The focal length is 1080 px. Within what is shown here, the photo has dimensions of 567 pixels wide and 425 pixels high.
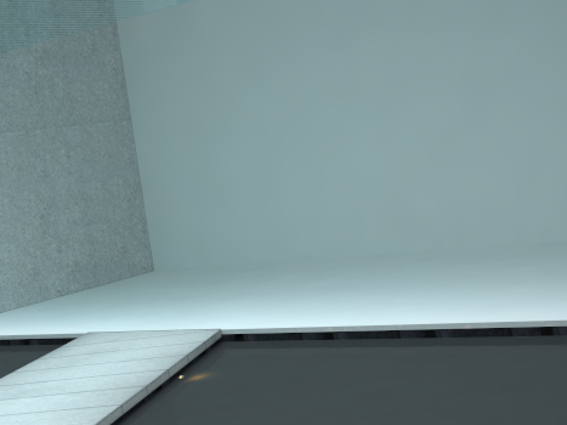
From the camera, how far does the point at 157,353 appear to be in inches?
189

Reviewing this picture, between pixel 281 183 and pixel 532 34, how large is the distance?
6.91 feet

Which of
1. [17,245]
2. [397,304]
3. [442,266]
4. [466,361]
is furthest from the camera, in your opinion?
[17,245]

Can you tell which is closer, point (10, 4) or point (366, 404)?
point (366, 404)

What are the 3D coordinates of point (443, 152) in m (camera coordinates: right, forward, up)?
(1.02, 6.97, 0.39)

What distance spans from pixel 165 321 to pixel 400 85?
7.79ft

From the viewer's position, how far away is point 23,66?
753cm

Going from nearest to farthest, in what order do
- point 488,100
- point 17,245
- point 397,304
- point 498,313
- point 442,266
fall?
point 498,313, point 397,304, point 442,266, point 488,100, point 17,245

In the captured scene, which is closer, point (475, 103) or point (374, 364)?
point (374, 364)

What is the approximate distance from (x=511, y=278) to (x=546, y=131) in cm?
144

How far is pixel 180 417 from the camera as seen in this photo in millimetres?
3848

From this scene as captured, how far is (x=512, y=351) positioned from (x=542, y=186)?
2.70m

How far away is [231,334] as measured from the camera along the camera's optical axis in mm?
5192

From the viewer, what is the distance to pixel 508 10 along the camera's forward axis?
6595mm

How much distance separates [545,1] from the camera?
6.46 m

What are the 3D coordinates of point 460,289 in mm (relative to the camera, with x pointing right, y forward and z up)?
(853, 5365, -365)

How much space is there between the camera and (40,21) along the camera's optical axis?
5649mm

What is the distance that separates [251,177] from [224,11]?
1.23 metres

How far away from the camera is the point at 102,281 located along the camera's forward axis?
8020 mm

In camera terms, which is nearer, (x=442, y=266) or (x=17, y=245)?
(x=442, y=266)

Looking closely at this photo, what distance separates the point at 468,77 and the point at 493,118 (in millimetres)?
304

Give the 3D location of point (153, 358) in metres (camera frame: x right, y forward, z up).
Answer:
(-0.56, 4.70, -0.63)

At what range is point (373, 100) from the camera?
23.6ft
